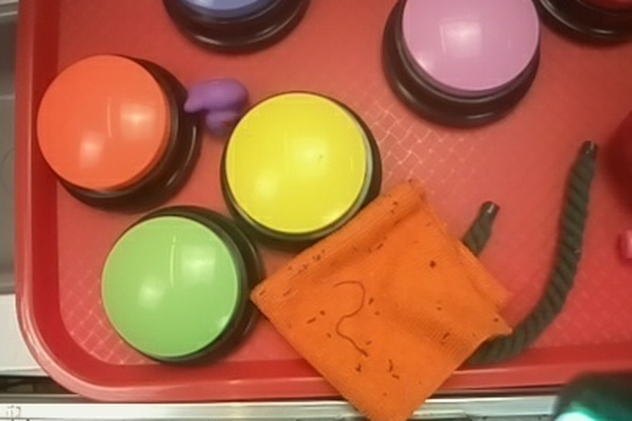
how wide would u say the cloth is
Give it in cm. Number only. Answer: 10.2
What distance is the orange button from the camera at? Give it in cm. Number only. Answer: 25.1
